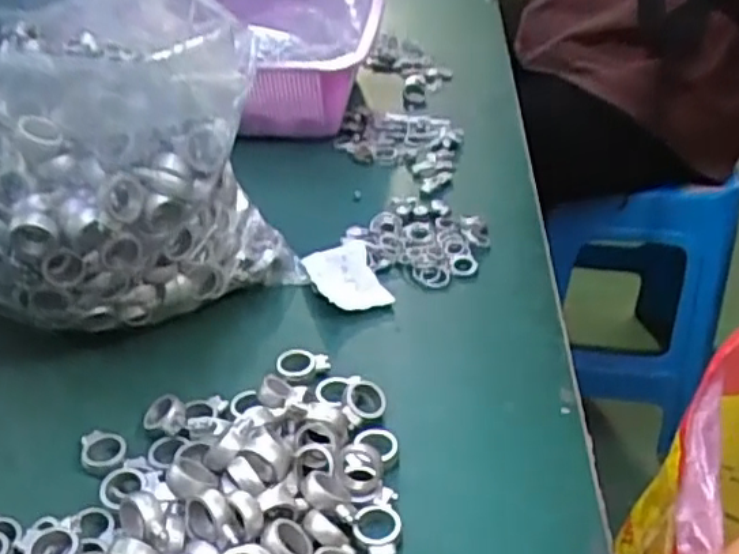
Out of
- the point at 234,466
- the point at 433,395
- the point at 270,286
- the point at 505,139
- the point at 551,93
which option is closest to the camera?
the point at 234,466

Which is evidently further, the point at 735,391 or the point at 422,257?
the point at 735,391

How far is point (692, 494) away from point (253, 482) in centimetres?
37.9

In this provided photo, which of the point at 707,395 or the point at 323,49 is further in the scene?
the point at 323,49

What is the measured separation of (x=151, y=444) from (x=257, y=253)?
17.8 centimetres

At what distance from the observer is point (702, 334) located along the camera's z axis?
4.049 feet

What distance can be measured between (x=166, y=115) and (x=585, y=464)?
0.325 m

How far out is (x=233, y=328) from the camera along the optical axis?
0.553 metres

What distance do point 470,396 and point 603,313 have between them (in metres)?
1.128

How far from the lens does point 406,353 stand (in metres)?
0.523

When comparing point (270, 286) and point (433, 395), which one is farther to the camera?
point (270, 286)

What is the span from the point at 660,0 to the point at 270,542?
800 mm

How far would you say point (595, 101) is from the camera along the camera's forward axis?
1.039 metres

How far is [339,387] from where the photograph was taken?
1.610 feet

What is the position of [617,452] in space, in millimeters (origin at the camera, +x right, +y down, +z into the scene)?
(455, 325, 1420)

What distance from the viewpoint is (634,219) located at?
112.2 cm

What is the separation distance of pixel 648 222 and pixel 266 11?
1.971ft

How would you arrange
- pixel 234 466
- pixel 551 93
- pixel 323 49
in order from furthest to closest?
pixel 551 93
pixel 323 49
pixel 234 466

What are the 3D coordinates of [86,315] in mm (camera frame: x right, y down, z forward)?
(-178, 26, 496)

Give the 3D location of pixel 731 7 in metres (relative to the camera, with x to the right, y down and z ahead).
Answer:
(0.369, -0.267, 0.870)

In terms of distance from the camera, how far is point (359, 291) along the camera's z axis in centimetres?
58.0

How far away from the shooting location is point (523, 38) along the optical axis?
3.346ft

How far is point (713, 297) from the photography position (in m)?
1.213
